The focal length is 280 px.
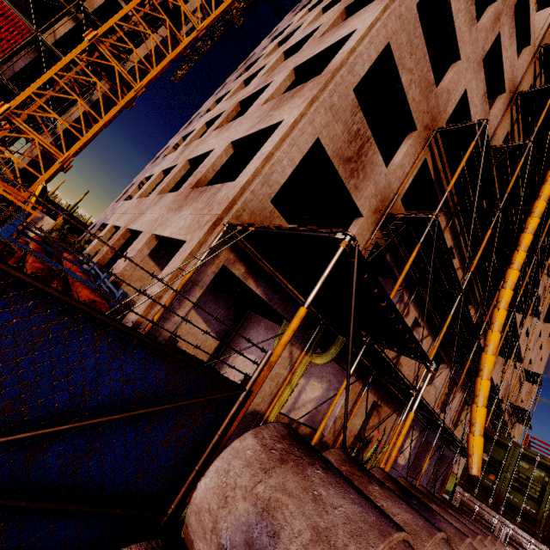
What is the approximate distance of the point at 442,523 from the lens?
324 centimetres

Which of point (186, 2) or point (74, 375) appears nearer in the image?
point (74, 375)

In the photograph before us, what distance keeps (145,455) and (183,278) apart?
11.9 feet

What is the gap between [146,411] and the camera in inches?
78.2

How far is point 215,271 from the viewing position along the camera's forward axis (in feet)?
19.0

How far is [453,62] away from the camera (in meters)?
10.7

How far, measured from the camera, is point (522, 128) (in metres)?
15.2

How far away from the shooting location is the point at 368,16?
802 cm

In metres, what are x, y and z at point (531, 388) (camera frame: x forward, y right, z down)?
(39.50, 36.85, 16.23)

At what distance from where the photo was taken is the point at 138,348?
1939 millimetres

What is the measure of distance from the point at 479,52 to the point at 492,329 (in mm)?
11322

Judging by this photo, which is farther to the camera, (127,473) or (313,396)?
(313,396)

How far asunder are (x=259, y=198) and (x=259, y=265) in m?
1.51

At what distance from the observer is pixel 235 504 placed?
1.87m

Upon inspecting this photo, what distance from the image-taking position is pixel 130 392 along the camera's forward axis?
1.96m

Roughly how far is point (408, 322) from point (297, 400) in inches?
224

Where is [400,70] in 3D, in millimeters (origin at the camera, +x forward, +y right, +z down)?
(8359, 3801, -6204)

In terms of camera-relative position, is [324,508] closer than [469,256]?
Yes

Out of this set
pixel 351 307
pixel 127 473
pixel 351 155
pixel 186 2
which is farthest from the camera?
pixel 186 2

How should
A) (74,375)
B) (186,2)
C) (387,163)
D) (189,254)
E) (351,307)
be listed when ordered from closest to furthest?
(74,375)
(351,307)
(189,254)
(387,163)
(186,2)

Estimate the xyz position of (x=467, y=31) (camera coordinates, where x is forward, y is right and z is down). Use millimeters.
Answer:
(10438, 7323, -9247)

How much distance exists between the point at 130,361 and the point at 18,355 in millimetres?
590

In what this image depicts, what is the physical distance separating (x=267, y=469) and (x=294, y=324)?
1271mm
